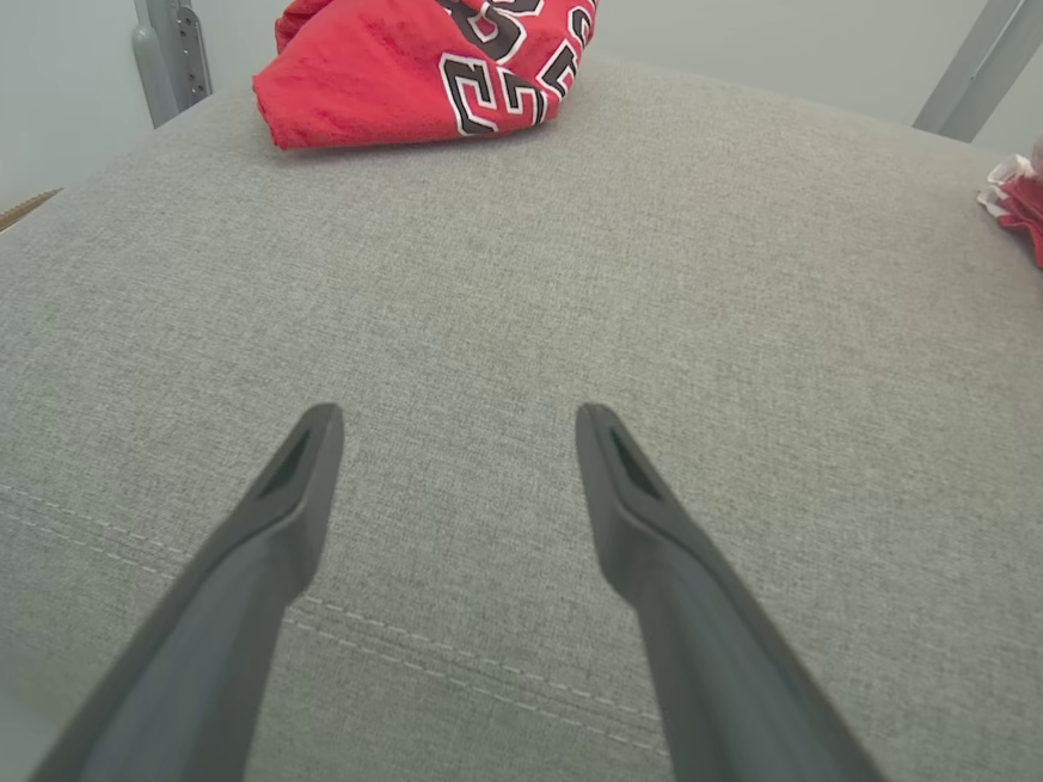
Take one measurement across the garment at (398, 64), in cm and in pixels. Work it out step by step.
Physical size: about 15.5 cm
Edge pixels: (270, 64), (578, 64)
Apparent size = 578 - 270 = 308 px
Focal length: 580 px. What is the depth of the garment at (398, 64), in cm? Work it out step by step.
Distance from the camera = focal length * physical size / apparent size = 580 * 15.5 / 308 = 29.2 cm
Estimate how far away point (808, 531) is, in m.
0.176
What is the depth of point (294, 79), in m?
0.266
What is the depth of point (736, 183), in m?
0.292
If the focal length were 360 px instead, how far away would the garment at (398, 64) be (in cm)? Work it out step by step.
Distance from the camera = focal length * physical size / apparent size = 360 * 15.5 / 308 = 18.1 cm
